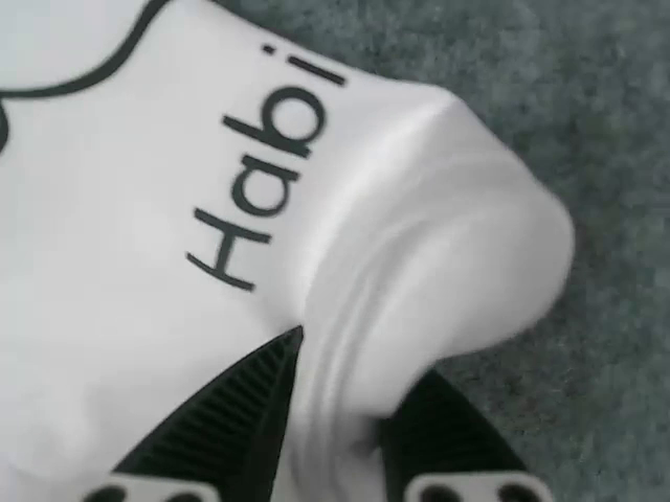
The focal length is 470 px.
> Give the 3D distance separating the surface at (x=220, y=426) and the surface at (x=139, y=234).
5.8 cm
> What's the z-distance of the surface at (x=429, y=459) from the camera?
8.3 cm
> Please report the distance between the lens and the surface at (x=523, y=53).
13.0 cm
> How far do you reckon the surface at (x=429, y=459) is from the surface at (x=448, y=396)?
1.9 cm
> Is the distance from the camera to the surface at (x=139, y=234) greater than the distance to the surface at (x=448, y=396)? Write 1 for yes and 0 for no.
1
